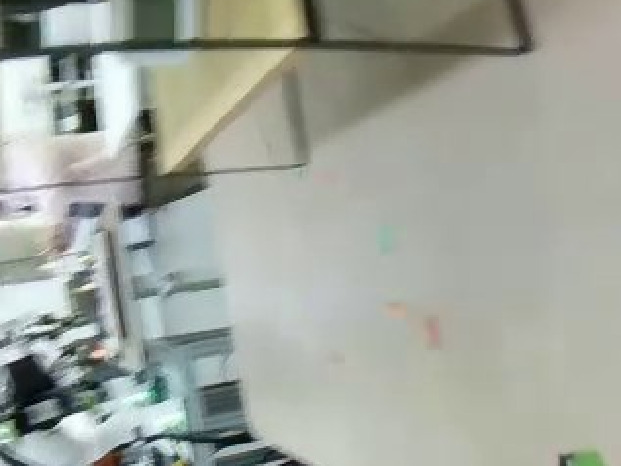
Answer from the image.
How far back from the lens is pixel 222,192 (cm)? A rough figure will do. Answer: Roughly 111 cm.
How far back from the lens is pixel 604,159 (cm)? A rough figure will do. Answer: Roughly 40 cm.
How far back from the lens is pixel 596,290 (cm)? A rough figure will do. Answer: Roughly 41 cm.
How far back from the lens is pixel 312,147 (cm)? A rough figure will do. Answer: Roughly 78 cm.
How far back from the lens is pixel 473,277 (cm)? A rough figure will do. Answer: Roughly 53 cm.
